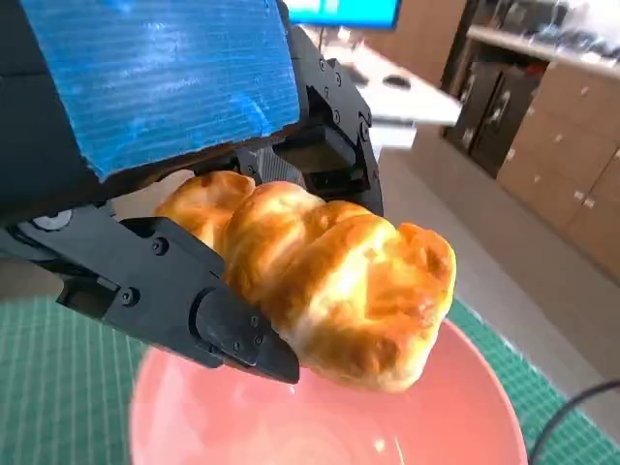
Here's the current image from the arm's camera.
- Quick one: how much further out is the bowl at (407, 426) than the bread at (339, 281)? (in m)
= 0.14
- please estimate depth for the surface at (560, 284)
(in m)
= 1.70
- Distance of the bread at (339, 281) relative to the bowl at (407, 426)? (in m)
= 0.19
- How much distance separates the camera from the surface at (588, 54)? (in m)
= 2.09
